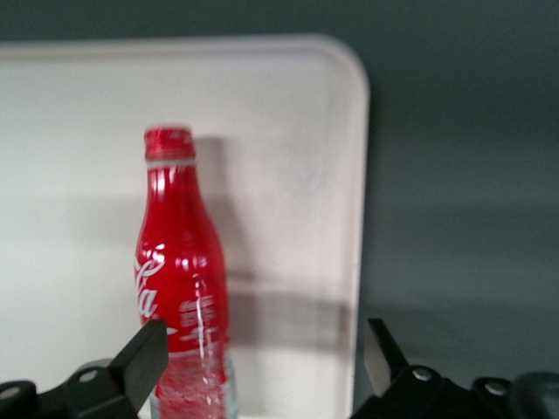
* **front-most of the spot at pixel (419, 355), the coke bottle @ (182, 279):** the coke bottle @ (182, 279)
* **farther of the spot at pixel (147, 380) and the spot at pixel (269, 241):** the spot at pixel (269, 241)
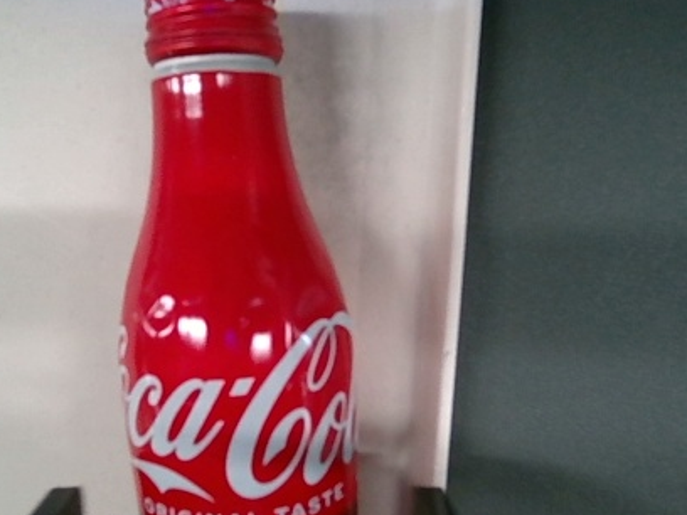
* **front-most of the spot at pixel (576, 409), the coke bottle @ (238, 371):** the coke bottle @ (238, 371)
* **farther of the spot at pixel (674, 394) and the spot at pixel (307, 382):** the spot at pixel (674, 394)
